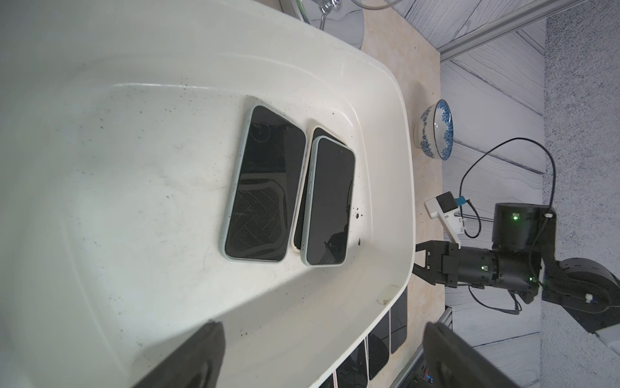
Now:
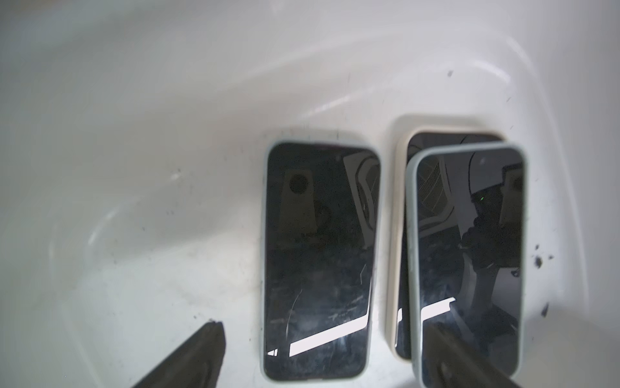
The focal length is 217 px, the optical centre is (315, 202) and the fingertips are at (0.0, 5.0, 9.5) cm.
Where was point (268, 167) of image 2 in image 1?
[251, 116]
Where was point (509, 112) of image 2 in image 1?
[351, 142]
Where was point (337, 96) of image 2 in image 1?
[288, 95]
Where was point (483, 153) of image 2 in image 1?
[342, 148]
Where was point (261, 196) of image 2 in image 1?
[241, 129]
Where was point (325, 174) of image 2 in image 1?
[274, 132]
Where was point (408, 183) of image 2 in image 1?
[313, 148]
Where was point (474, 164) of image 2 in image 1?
[338, 151]
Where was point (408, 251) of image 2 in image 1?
[309, 182]
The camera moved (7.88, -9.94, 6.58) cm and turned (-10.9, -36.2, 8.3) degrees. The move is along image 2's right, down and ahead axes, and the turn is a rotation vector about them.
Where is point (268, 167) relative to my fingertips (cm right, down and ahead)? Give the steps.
Same point in image 1: (251, 116)
Lens distortion: small
Without the rotation = (251, 116) rotated by (10.9, 36.2, -8.3) degrees = (377, 64)
Parallax in x = 377 − 268 = 109 px
Pixels from centre = 377 − 315 = 62 px
Depth = (focal length × move right − pixels from centre × move ahead) / parallax = (217 × 7.88 − 62 × 6.58) / 109 = (1709.96 − 407.96) / 109 = 1302 / 109 = 11.9 cm
Right of the camera = (x − centre x) × depth / focal length = (268 − 315) × 11.9 / 217 = -2.6 cm
Down from the camera = (y − centre y) × depth / focal length = (167 − 202) × 11.9 / 217 = -1.9 cm
From the fingertips = (right, down, depth) − fingertips = (-2.6, -1.9, 11.9) − (0.0, 5.0, 9.5) = (-2.6, -6.9, 2.4) cm
Between the fingers? no
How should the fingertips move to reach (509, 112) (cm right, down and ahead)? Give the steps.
Same point in image 1: (351, 142)
Lens distortion: small
Without the rotation = (351, 142) rotated by (10.9, 36.2, -8.3) degrees = (531, 36)
Parallax in y = 36 − 112 = -76 px
Pixels from centre = 36 − 202 = -166 px
Depth = (focal length × move down − pixels from centre × move ahead) / parallax = (217 × (-9.94) − (-166) × 6.58) / (-76) = (-2156.98 − (-1092.28)) / (-76) = -1064.7 / (-76) = 14.0 cm
Right of the camera ≈ 12.5 cm
Down from the camera ≈ -5.5 cm
From the fingertips = (right, down, depth) − fingertips = (12.5, -5.5, 14.0) − (0.0, 5.0, 9.5) = (12.5, -10.5, 4.5) cm
Between the fingers? no
